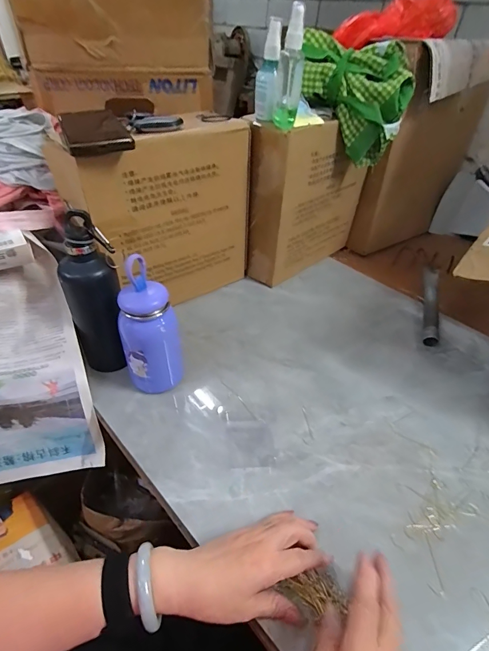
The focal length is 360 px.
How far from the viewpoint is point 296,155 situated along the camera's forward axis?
0.61 metres

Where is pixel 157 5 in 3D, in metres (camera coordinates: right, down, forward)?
(-0.153, -0.556, 0.697)

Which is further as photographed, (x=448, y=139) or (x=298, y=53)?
(x=448, y=139)

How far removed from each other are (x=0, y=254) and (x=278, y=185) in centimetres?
43.1

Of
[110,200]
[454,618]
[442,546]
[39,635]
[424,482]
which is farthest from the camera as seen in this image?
[110,200]

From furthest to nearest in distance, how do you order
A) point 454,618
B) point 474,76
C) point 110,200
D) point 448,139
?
point 448,139 > point 474,76 > point 110,200 > point 454,618

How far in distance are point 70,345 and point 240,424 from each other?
0.26 m

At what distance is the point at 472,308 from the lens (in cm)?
75.0

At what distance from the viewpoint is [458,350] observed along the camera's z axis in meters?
0.63

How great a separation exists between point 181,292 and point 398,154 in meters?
0.55

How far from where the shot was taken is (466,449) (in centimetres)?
46.8

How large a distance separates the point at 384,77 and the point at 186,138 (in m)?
0.34

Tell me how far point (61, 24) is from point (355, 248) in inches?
27.79

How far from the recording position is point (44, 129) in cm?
59.1

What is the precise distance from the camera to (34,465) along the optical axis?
50.0cm

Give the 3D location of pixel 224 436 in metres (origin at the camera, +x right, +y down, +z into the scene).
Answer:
(-0.026, 0.148, 0.459)

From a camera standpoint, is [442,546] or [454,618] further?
[442,546]

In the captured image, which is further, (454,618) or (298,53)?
(298,53)

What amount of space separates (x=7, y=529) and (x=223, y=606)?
52.6cm

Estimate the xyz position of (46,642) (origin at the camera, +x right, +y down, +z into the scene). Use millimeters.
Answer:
(-156, 251, 258)

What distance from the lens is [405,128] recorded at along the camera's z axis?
0.78 metres

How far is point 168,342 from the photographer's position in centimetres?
47.5

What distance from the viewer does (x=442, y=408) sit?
0.53 meters
